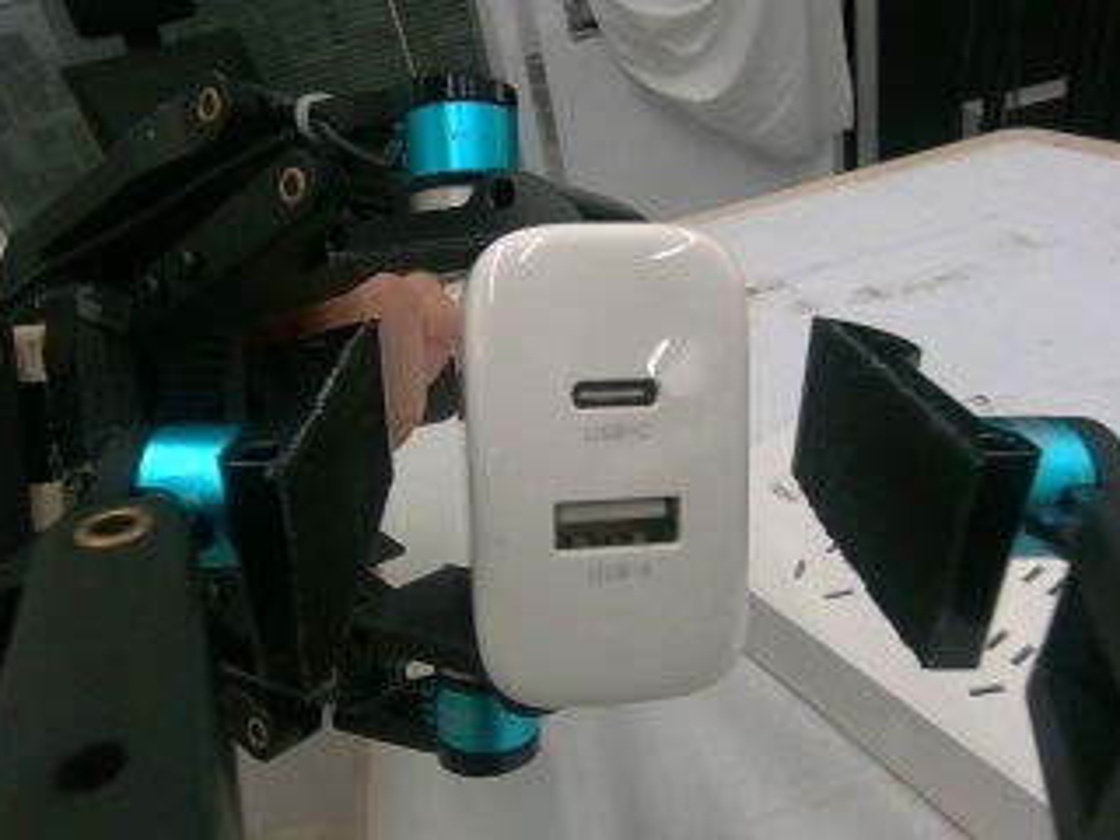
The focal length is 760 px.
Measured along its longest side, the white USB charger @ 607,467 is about 5.1 centimeters.
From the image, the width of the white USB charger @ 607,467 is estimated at 2.9 centimeters.
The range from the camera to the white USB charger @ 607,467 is 7.8 centimeters.
